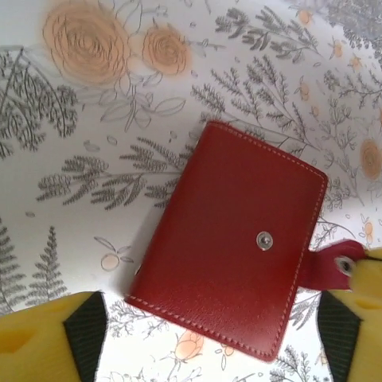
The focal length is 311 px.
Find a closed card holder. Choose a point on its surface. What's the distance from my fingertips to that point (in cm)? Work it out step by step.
Where the fingertips would meet: at (211, 304), depth: about 9.4 cm
Closed card holder: at (227, 239), depth: about 15.8 cm
Ahead = object depth - fingertip depth = 15.8 - 9.4 = 6.4 cm
Right of the fingertips: about 0.9 cm
Down from the fingertips: about -1.0 cm
Distance = sqrt(ahead^2 + right^2 + down^2) = sqrt(6.4^2 + 0.9^2 + (-1.0)^2) = 6.5 cm
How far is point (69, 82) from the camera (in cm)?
14.0
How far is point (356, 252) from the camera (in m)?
0.128
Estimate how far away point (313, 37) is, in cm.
25.1
